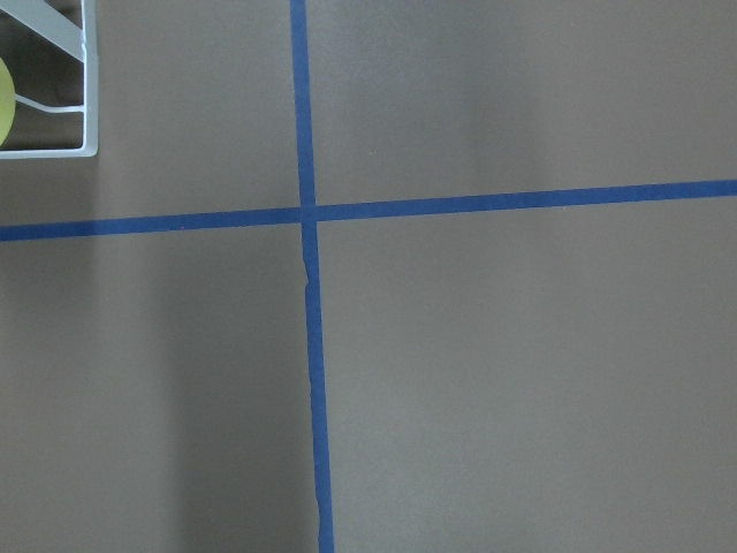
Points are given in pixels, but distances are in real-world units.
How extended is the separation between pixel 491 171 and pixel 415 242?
65 millimetres

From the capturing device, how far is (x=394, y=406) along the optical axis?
33.8 cm

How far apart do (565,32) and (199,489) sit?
1.217ft

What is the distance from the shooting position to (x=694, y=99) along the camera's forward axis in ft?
1.083

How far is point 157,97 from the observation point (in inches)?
13.43

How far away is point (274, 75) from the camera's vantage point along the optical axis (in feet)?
1.112

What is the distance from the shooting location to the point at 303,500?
0.340m

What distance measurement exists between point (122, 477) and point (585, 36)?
407mm

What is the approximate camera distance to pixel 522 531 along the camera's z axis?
336 millimetres

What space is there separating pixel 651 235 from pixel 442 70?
166 millimetres

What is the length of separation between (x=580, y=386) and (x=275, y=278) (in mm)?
204

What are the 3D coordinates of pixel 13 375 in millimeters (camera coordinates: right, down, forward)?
(-233, 65, 347)

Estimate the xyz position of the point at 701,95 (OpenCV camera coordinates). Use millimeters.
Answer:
(206, -112, 330)

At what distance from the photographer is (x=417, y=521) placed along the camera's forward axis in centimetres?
33.8

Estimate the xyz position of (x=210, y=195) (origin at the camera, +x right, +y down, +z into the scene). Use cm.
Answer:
(-10.2, -5.1, 34.1)

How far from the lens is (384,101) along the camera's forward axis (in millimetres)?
337

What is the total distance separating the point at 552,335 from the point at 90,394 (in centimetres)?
29.8

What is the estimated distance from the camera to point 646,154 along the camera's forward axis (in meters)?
0.331
